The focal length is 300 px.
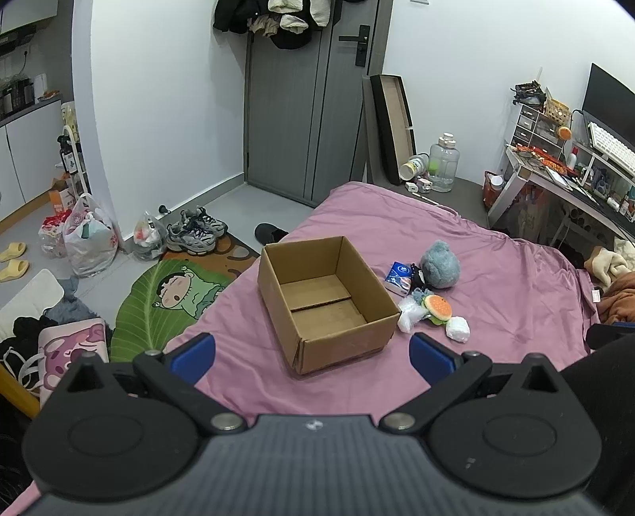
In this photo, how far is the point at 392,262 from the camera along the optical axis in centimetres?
64.5

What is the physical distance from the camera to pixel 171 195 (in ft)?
4.618

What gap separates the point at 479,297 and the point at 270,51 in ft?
5.117

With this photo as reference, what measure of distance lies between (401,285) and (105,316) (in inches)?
43.79

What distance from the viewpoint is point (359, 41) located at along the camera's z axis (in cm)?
107.0

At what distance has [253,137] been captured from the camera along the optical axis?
5.559ft

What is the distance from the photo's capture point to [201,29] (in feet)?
3.348

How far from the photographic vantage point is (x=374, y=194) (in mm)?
862

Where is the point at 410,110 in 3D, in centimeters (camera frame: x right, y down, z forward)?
(45.2, -71.5, 118.2)

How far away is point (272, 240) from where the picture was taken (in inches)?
53.34

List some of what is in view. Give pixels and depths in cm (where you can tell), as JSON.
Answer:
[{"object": "cluttered desk", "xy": [575, 174]}, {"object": "blue tissue pack", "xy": [399, 278], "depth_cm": 58.4}, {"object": "white pouch", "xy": [458, 329], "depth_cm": 47.2}, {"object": "leaf-shaped rug", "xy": [166, 301], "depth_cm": 107.8}, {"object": "pink bedsheet", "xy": [495, 258], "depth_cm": 67.4}, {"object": "clear plastic bag", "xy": [408, 313]}]

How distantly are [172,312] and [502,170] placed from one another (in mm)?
1497

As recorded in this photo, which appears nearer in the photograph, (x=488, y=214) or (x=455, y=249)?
(x=455, y=249)

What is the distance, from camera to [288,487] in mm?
41

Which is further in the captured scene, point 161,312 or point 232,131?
point 232,131

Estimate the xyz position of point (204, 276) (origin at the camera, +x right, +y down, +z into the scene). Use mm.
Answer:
(-466, 50, 1207)

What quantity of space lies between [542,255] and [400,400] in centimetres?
67.3

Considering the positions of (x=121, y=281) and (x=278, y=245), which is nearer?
(x=278, y=245)
